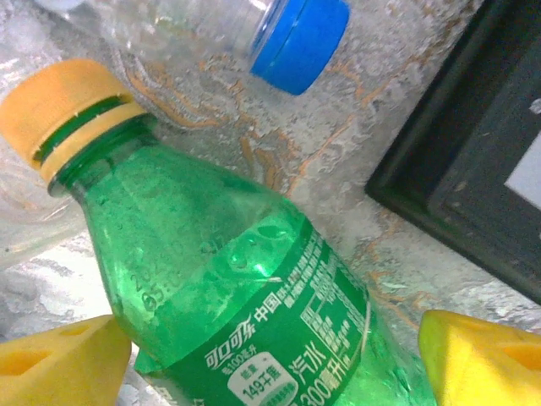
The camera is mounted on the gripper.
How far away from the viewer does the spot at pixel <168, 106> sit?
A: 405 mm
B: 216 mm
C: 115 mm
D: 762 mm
C
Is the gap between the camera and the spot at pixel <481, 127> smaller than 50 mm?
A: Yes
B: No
B
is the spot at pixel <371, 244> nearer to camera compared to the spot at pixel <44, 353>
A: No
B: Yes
A
